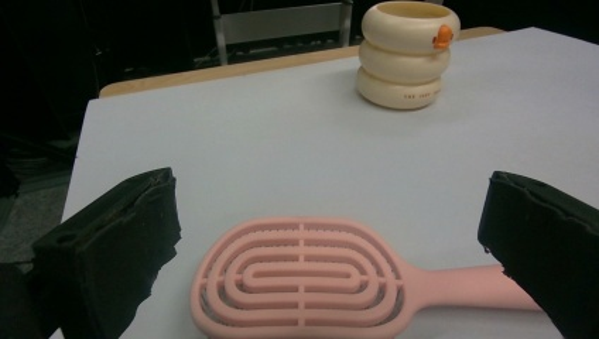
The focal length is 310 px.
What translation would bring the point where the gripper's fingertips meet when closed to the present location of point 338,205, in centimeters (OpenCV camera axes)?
(2.1, 2.1, 13.1)

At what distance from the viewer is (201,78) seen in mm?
477

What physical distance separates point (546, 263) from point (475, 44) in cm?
57.4

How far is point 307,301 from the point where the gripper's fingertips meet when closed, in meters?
0.070

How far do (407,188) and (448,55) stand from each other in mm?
173

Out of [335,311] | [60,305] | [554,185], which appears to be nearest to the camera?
[60,305]

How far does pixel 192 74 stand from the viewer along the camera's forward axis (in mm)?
492

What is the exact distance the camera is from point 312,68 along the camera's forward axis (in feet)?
1.500

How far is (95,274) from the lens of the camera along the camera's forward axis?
58mm

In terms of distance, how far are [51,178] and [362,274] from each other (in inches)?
57.77

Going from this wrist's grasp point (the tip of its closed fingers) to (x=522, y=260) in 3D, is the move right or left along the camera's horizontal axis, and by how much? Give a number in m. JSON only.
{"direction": "right", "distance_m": 0.048}

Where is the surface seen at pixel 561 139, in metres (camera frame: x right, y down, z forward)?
(0.270, -0.032, 0.314)

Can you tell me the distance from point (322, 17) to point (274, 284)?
6.019 feet

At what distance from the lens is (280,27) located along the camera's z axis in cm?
170.2

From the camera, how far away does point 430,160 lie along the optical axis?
0.287m

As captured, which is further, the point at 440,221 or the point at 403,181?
the point at 403,181

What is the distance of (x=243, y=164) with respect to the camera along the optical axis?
0.283 m

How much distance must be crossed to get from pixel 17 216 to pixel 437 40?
4.556ft

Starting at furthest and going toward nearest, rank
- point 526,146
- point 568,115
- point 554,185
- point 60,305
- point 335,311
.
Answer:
point 568,115, point 526,146, point 554,185, point 335,311, point 60,305

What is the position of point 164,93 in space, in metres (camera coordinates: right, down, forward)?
(-0.174, -0.098, 0.393)

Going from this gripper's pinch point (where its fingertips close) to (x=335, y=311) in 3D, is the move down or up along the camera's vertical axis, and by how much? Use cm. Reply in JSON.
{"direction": "down", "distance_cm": 6.2}

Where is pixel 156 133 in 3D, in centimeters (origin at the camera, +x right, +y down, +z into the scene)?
(-15.1, -3.8, 32.3)

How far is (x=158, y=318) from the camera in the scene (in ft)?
0.580

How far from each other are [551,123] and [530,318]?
10.11 inches

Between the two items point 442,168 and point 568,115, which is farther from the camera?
point 568,115

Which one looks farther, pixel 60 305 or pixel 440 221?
pixel 440 221

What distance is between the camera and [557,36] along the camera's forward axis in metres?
0.560
